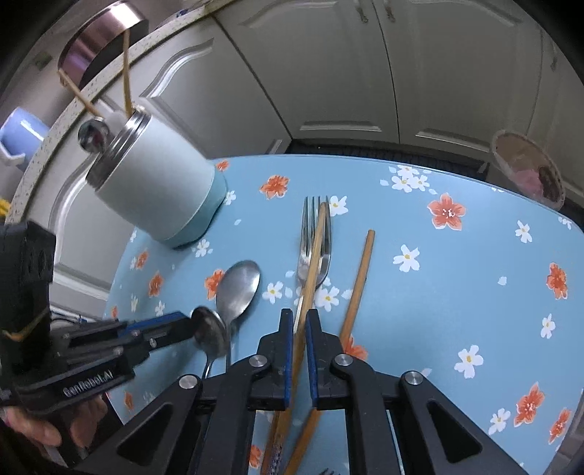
Prompt: Locate an oval spoon with one point.
Response: (239, 289)

Prompt: How much distance lies between the point at (401, 249) and the point at (183, 164), point to point (centimeters)? Round it.
Response: 19

Prompt: Find a wooden chopstick. Give the pixel, then the depth in centimeters.
Response: (316, 249), 15cm

Prompt: I want to know how far the point at (129, 161) is from the pale green utensil holder seen at (161, 190). I need it in centimeters. Round it.
Response: 4

